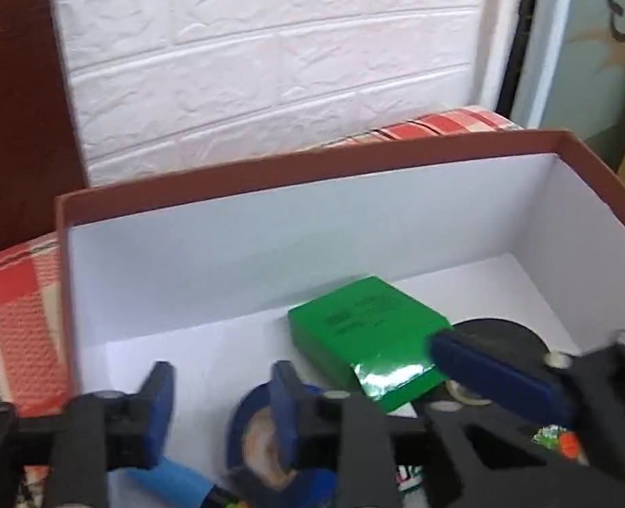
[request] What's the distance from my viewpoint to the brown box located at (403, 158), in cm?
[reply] The distance from the camera to the brown box located at (403, 158) is 24.6 centimeters.
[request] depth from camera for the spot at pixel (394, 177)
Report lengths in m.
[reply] From where the picture was taken, the spot at pixel (394, 177) is about 0.250 meters away.
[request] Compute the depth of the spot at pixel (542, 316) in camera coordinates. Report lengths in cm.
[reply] In this image, the depth of the spot at pixel (542, 316) is roughly 31.5 centimeters.
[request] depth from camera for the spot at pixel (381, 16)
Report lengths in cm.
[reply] The camera sees the spot at pixel (381, 16) at a depth of 45.2 centimeters.
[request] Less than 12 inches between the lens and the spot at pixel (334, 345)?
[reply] yes
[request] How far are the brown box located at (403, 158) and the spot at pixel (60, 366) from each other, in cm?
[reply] The brown box located at (403, 158) and the spot at pixel (60, 366) are 21.2 centimeters apart.
